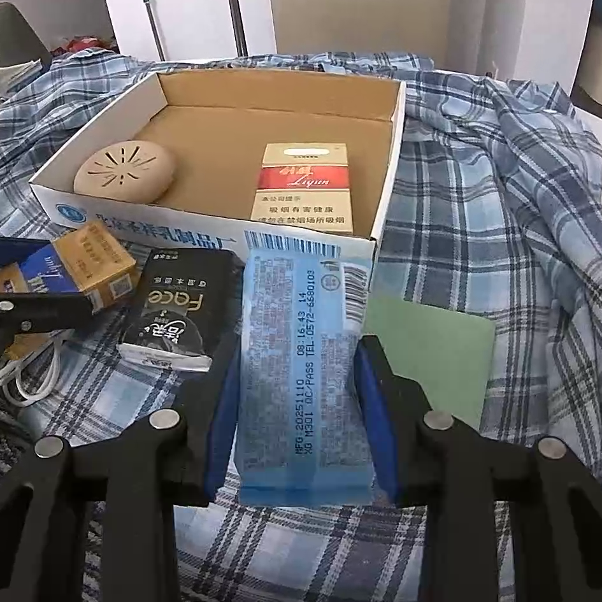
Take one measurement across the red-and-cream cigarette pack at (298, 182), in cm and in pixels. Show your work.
Physical span ≈ 5.6 cm
Opposite edges: (258, 178), (350, 189)
Apparent span = √((350 − 258)² + (189 − 178)²) = 93 px
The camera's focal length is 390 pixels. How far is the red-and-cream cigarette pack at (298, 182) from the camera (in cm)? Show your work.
Distance = focal length × physical span / apparent span = 390 × 5.6 / 93 = 23.5 cm
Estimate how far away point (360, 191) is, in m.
0.258
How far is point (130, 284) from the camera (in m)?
0.193
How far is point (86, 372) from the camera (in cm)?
17.9
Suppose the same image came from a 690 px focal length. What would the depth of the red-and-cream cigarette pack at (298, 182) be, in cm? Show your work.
Distance = focal length × physical span / apparent span = 690 × 5.6 / 93 = 41.5 cm
